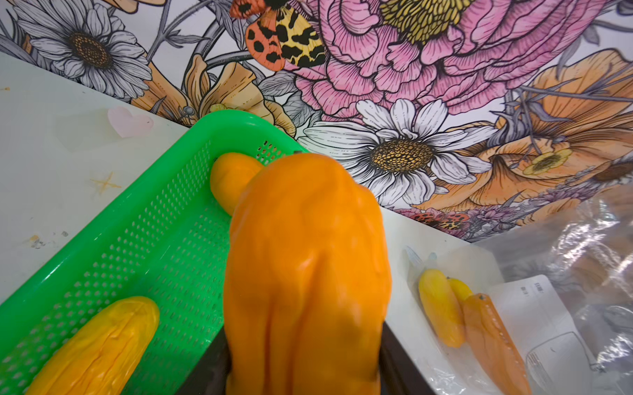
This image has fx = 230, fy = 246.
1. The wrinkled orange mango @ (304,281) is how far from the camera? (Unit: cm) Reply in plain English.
Looking through the camera, the wrinkled orange mango @ (304,281) is about 6.8cm away.
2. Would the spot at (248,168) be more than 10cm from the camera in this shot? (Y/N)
Y.
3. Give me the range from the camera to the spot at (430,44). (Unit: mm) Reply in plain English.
The spot at (430,44) appears at a camera distance of 269mm.
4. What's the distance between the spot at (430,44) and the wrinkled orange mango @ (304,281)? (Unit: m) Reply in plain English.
Measured point to point, the spot at (430,44) and the wrinkled orange mango @ (304,281) are 0.304m apart.
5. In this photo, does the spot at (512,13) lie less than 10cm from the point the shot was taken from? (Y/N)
N.
